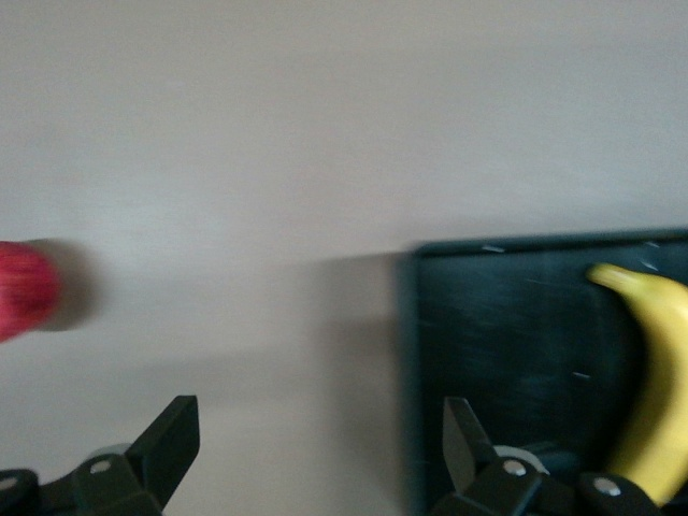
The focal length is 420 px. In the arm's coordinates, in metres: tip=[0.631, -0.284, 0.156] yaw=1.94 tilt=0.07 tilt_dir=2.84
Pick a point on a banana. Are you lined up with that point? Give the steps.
Banana: at (658, 376)
Where the gripper would land: (325, 337)
Gap right in the picture ≈ 0.257 m
Gap up in the picture ≈ -0.036 m
Picture right, in the arm's axes = (cos(yaw), sin(yaw)) = (cos(1.94), sin(1.94)) = (-0.361, 0.933)
Picture up, in the arm's axes = (-sin(yaw), cos(yaw)) = (-0.933, -0.361)
Move = gap right * picture right + gap up * picture up = 0.257 * (-0.361, 0.933) + (-0.036) * (-0.933, -0.361) = (-0.059, 0.253) m
New position = tip + move = (0.631, -0.284) + (-0.059, 0.253) = (0.572, -0.031) m
Length of the move = sqrt((-0.059)^2 + 0.253^2) = 0.260 m
Lined up (within 0.02 m)? 0.260 >= 0.02, so no
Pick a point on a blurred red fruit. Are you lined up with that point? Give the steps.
Blurred red fruit: at (22, 290)
Where the gripper would land: (325, 337)
Gap right in the picture ≈ -0.190 m
Gap up in the picture ≈ 0.046 m
Picture right, in the arm's axes = (cos(yaw), sin(yaw)) = (cos(1.94), sin(1.94)) = (-0.361, 0.933)
Picture up, in the arm's axes = (-sin(yaw), cos(yaw)) = (-0.933, -0.361)
Move = gap right * picture right + gap up * picture up = -0.190 * (-0.361, 0.933) + 0.046 * (-0.933, -0.361) = (0.026, -0.194) m
New position = tip + move = (0.631, -0.284) + (0.026, -0.194) = (0.657, -0.478) m
Length of the move = sqrt(0.026^2 + (-0.194)^2) = 0.196 m
Lined up (within 0.02 m)? 0.196 >= 0.02, so no
